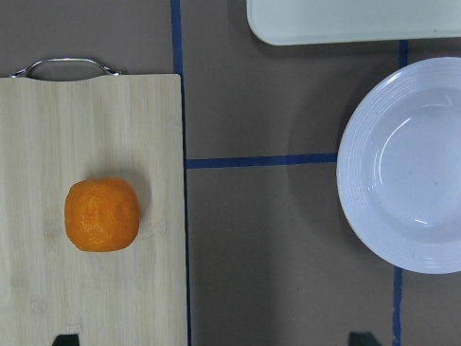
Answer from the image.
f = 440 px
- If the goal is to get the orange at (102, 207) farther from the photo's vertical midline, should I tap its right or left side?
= right
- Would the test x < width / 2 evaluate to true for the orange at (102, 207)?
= yes
